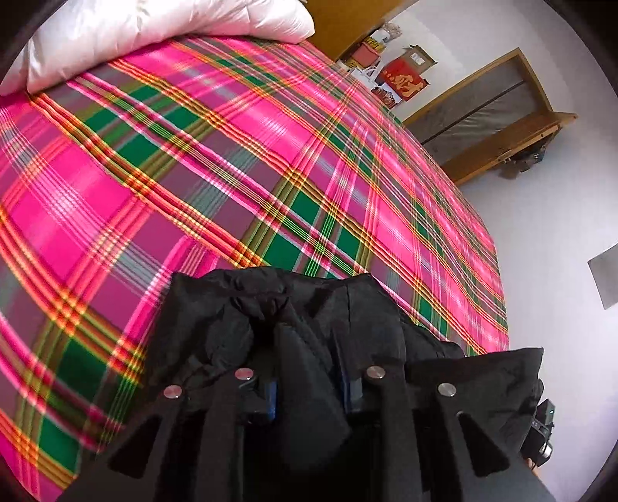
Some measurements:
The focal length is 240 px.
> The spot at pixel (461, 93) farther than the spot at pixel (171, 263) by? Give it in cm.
149.6
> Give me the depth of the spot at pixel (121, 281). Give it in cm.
14.3
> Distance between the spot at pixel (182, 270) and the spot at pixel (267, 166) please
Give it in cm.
16.5
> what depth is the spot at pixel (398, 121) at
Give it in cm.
82.4
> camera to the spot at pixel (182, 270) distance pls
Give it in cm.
17.8
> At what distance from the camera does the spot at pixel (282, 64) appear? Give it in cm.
43.8
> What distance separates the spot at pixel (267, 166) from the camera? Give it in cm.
27.0
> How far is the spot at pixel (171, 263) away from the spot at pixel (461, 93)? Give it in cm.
305.6
